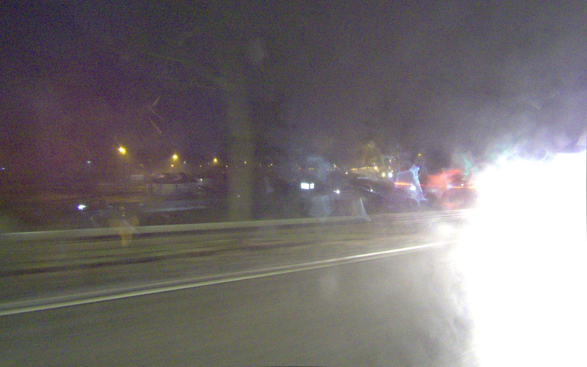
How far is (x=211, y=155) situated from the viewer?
1018 centimetres

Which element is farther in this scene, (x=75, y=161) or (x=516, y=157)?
(x=516, y=157)

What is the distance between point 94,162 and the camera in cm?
1066

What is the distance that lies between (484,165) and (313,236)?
363 inches

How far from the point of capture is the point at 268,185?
35.2 ft

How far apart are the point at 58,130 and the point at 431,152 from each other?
2135 cm

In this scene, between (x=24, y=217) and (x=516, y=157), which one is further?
(x=516, y=157)

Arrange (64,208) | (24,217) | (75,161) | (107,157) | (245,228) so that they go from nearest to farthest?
(245,228)
(24,217)
(64,208)
(75,161)
(107,157)

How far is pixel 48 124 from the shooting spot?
10.5 meters

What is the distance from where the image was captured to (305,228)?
20.7 feet

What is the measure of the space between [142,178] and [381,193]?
398 inches

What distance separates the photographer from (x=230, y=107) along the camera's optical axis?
20.3 feet

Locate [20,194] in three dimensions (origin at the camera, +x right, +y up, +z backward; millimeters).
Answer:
(-8258, -264, -9029)

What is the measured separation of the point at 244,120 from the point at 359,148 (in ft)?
43.4

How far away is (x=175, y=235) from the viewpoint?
4.99 metres

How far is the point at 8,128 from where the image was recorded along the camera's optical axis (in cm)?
867

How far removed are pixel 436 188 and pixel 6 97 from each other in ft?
58.2

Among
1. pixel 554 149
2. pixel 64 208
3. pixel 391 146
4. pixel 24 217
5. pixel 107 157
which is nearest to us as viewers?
pixel 24 217

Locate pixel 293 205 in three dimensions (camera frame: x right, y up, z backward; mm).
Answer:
(-77, -712, -11403)

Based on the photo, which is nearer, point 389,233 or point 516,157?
point 389,233

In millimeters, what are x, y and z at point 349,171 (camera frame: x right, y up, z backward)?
(3326, 858, -18722)

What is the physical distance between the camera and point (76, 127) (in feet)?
37.9

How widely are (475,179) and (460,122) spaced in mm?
10873
